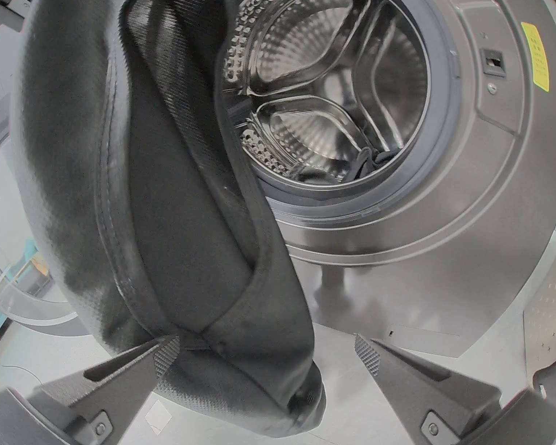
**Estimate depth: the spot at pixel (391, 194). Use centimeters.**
17.8 centimeters

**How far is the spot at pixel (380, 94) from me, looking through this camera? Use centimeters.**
33.2 centimeters

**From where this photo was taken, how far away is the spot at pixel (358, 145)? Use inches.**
16.8 inches

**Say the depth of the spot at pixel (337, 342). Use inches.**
14.5 inches

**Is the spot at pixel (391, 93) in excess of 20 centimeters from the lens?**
yes

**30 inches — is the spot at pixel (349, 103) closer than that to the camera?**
yes

